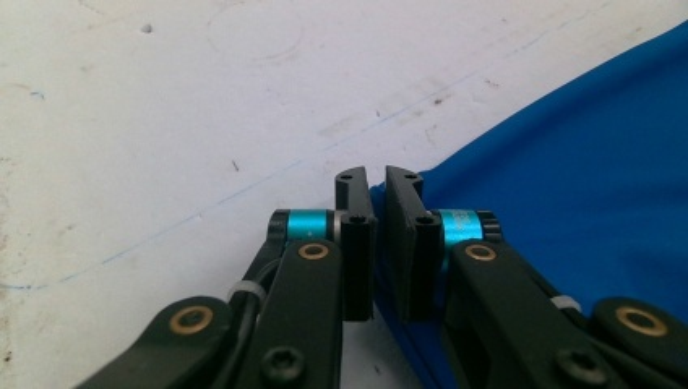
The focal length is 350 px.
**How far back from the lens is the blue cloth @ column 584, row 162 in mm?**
139 millimeters

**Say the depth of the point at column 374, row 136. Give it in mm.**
148 millimeters

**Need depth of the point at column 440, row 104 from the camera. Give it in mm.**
161 millimeters

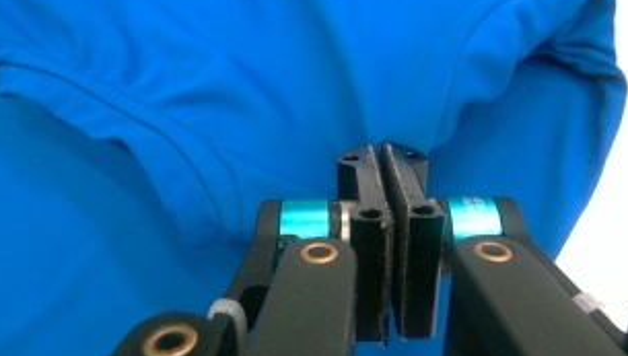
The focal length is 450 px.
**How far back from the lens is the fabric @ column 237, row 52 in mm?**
182 millimeters

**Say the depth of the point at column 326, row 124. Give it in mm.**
163 millimeters

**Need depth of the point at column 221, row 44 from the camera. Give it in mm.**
185 millimeters

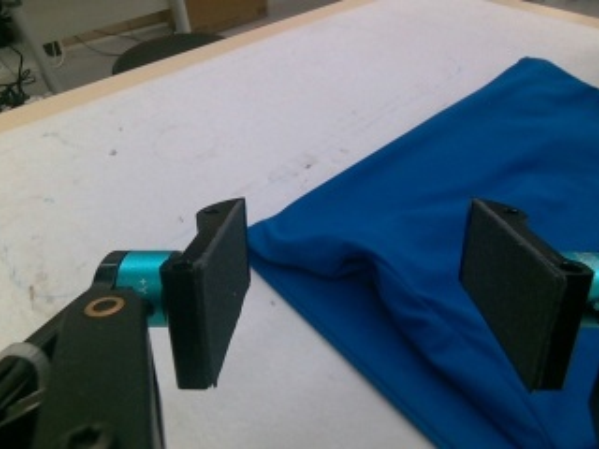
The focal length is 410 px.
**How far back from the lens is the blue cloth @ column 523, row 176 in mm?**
269 millimeters

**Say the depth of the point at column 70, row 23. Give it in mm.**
1572 millimeters

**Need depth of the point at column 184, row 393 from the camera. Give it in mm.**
174 millimeters

